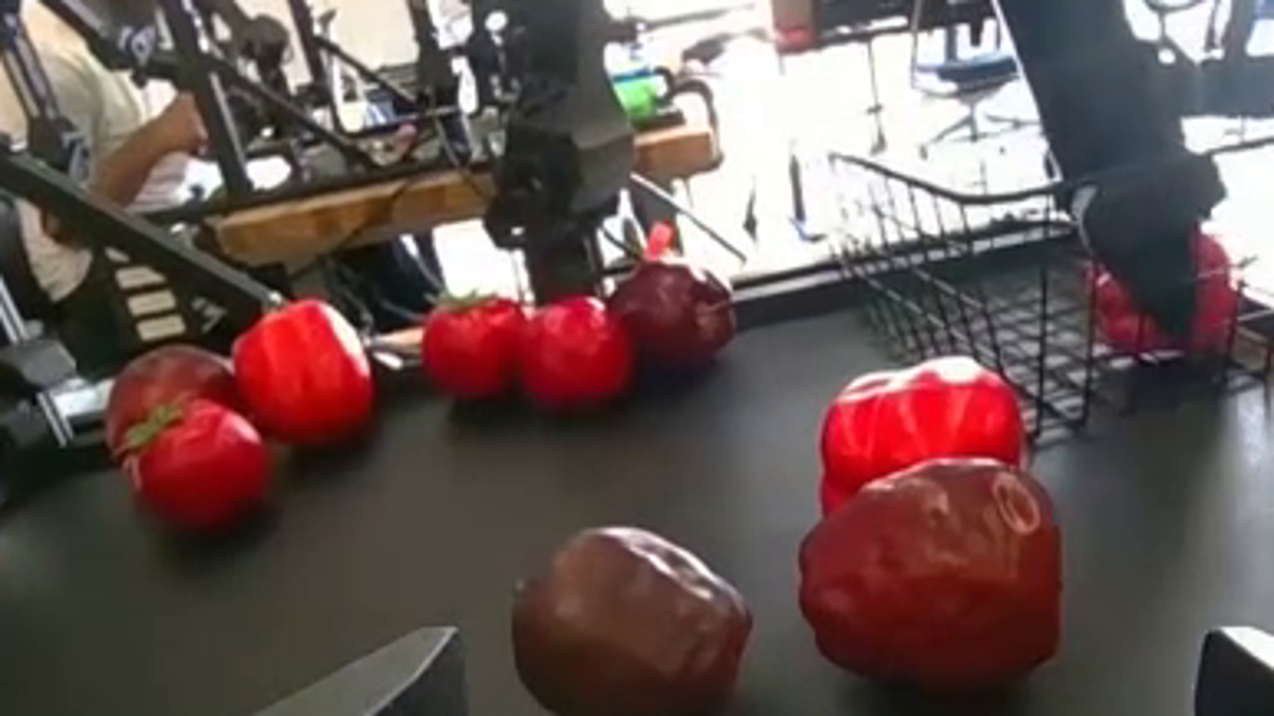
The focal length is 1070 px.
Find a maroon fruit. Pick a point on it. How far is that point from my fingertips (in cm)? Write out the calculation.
Where the fingertips would meet: at (869, 697), depth ≈ 10.9 cm
Maroon fruit: at (632, 631), depth ≈ 34.3 cm
Forward = object depth − fingertip depth = 34.3 − 10.9 = 23.4 cm
Right of the fingertips ≈ -5.3 cm
Down from the fingertips ≈ 1.9 cm
Distance = √(forward² + right² + down²) = √(23.4² + (-5.3)² + 1.9²) = 24.1 cm
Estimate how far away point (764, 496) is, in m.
0.514
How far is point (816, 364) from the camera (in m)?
0.663
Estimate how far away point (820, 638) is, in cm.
34.6
